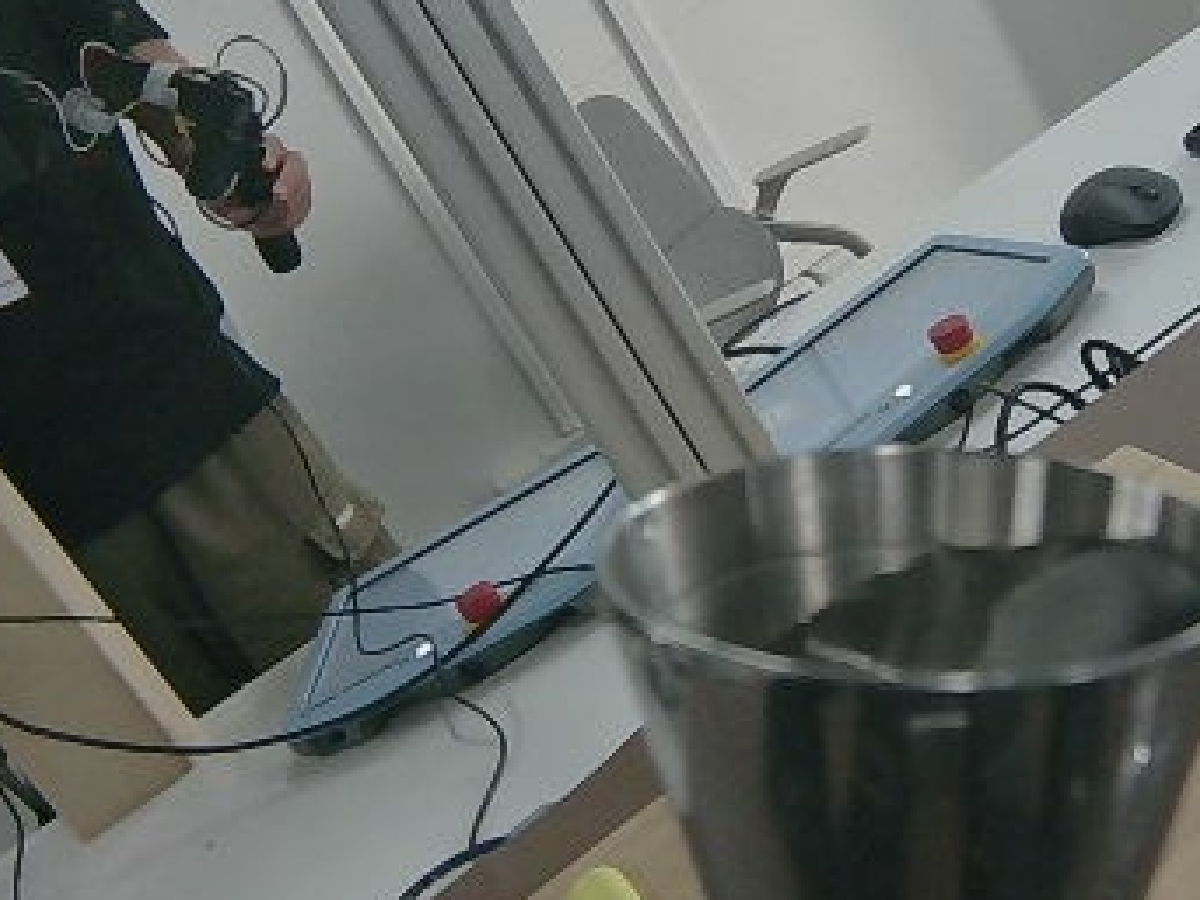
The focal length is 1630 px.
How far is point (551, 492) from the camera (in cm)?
124.5
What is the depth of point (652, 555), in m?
0.213
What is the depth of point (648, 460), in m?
0.655
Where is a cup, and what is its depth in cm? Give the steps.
Position in the image: (1005, 744)
Edge pixels: (659, 766), (1187, 766)
Apparent span = 1187 - 659 = 528 px
Real span ≈ 6.0 cm
Depth = focal length * real span / apparent span = 1630 * 6.0 / 528 = 18.5 cm
